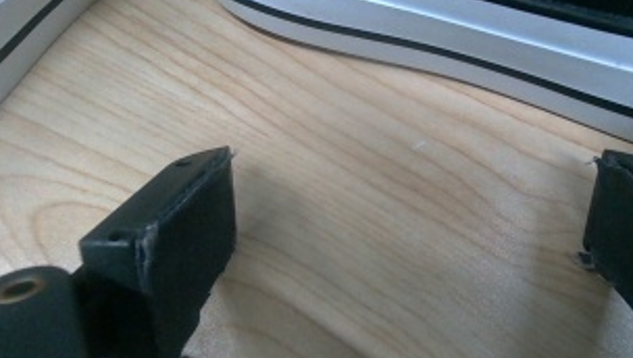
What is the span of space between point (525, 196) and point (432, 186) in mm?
22

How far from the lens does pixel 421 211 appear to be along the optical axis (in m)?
0.105

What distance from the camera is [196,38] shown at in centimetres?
13.3

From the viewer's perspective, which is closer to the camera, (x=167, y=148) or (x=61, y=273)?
(x=61, y=273)

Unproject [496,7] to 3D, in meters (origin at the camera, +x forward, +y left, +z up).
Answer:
(0.089, -0.038, 0.036)

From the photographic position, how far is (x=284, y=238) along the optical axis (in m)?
0.106

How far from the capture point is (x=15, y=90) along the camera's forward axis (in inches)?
5.13

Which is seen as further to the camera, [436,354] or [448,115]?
[448,115]

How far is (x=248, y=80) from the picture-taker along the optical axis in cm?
12.5

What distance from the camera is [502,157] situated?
4.26 inches

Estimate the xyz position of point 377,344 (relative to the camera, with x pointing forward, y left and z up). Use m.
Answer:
(0.095, -0.013, -0.034)

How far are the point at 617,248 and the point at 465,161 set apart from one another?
0.133ft

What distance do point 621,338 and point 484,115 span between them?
59 millimetres

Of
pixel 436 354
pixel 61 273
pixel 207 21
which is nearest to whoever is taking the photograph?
pixel 61 273

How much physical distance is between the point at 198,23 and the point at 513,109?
0.093 meters

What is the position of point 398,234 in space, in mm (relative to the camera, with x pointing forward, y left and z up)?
(104, -19, -13)

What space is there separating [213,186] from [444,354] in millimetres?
58

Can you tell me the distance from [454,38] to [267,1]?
4.8cm

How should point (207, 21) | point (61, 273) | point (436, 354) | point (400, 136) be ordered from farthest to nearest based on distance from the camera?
1. point (207, 21)
2. point (400, 136)
3. point (436, 354)
4. point (61, 273)

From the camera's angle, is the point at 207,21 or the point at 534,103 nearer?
the point at 534,103

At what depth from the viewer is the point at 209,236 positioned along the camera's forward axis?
3.25 inches

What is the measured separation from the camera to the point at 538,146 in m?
0.108

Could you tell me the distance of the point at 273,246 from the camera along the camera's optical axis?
106 millimetres
